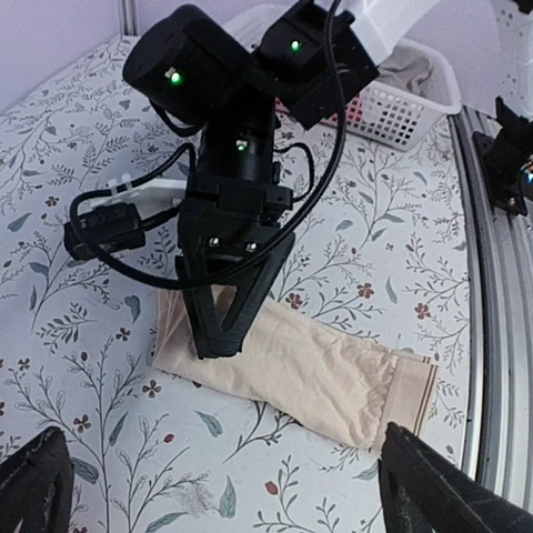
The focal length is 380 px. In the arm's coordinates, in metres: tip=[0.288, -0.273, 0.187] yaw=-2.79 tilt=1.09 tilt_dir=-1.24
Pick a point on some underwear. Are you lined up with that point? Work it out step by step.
Underwear: pixel (317, 372)
Where the gripper would land if it went straight down: (214, 487)
Gap right in the picture ≈ 0.081 m
Gap up in the picture ≈ 0.091 m
Picture right, in the arm's axes = (cos(yaw), sin(yaw)) = (cos(-2.79), sin(-2.79)) = (-0.939, -0.344)
Picture up, in the arm's axes = (-sin(yaw), cos(yaw)) = (0.344, -0.939)
Move = gap right × picture right + gap up × picture up = 0.081 × (-0.939, -0.344) + 0.091 × (0.344, -0.939) = (-0.045, -0.113) m
New position = tip + move = (0.288, -0.273) + (-0.045, -0.113) = (0.243, -0.386) m
Length of the move = √((-0.045)² + (-0.113)²) = 0.122 m
Lined up (within 0.02 m)? 0.122 ≥ 0.02, so no
